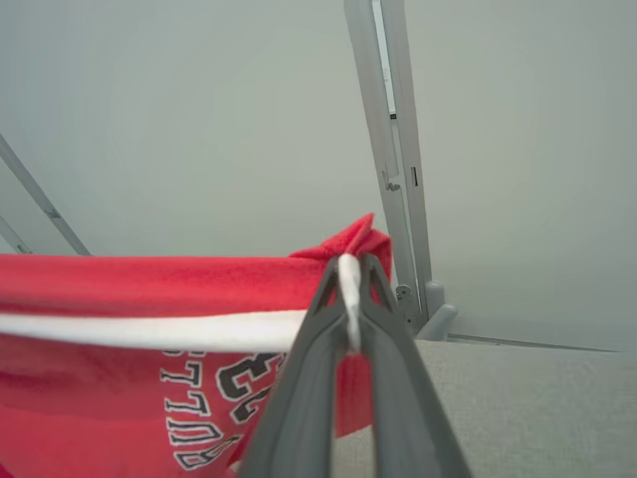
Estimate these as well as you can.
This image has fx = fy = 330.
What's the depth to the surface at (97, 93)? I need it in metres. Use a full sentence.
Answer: Looking through the camera, the surface at (97, 93) is about 0.664 metres away.
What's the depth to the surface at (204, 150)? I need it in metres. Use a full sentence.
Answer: Looking through the camera, the surface at (204, 150) is about 0.658 metres away.
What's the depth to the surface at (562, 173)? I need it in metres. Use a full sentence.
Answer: Looking through the camera, the surface at (562, 173) is about 0.460 metres away.
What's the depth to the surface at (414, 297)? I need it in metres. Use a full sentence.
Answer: Looking through the camera, the surface at (414, 297) is about 0.703 metres away.
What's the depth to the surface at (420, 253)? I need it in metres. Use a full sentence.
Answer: Looking through the camera, the surface at (420, 253) is about 0.635 metres away.
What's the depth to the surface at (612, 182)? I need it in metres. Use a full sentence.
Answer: Looking through the camera, the surface at (612, 182) is about 0.440 metres away.
